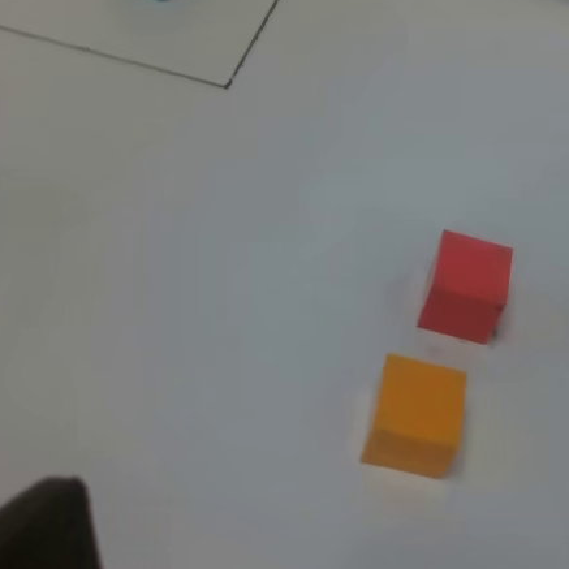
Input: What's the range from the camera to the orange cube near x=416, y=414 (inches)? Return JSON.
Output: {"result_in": 14.0}
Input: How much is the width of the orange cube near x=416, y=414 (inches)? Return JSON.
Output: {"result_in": 1.6}
